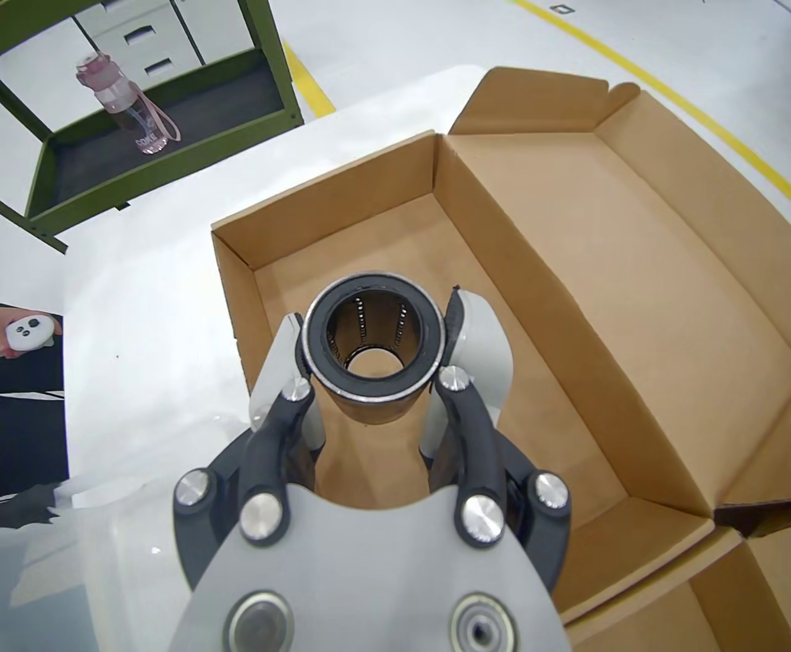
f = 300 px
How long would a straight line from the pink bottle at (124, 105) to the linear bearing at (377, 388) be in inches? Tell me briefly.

Around 35.5 inches.

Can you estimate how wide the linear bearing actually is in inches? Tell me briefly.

Best guess: 2.0 inches.

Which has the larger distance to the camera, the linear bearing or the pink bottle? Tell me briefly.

the pink bottle

